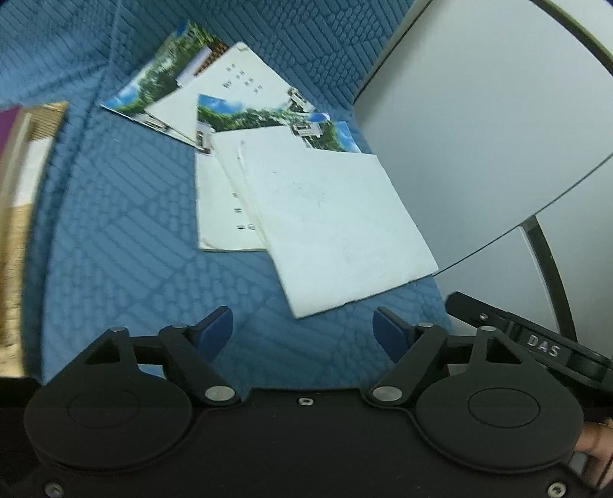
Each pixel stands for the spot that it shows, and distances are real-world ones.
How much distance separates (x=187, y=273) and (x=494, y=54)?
449 mm

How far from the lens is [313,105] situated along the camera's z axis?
374 mm

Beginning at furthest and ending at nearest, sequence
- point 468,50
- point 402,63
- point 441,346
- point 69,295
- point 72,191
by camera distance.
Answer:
point 402,63 → point 468,50 → point 72,191 → point 69,295 → point 441,346

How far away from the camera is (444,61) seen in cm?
33.1

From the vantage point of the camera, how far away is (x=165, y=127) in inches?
10.22

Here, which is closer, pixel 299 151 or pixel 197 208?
pixel 197 208

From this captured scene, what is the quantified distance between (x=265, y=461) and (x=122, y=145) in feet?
0.958

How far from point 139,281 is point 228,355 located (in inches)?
3.32

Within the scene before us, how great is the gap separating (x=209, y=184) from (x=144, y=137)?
0.315ft

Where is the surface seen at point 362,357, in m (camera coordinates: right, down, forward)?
(0.047, 0.096, 0.217)

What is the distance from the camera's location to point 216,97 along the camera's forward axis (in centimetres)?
30.3

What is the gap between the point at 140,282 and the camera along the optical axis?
0.182 m

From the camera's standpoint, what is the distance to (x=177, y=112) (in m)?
0.273

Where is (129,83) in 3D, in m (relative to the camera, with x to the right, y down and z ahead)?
(-0.218, -0.196, 0.263)

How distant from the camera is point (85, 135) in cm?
21.4

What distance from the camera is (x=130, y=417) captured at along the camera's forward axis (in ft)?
0.144

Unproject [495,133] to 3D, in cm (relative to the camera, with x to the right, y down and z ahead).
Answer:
(25.4, -14.4, 29.6)

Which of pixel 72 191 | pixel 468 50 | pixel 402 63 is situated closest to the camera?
pixel 72 191

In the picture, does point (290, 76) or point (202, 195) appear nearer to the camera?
point (202, 195)

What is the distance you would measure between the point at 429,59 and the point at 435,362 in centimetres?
45.7

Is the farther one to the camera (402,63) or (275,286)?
(402,63)

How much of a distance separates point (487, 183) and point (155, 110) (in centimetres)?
42.6

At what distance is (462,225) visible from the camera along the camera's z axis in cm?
37.2
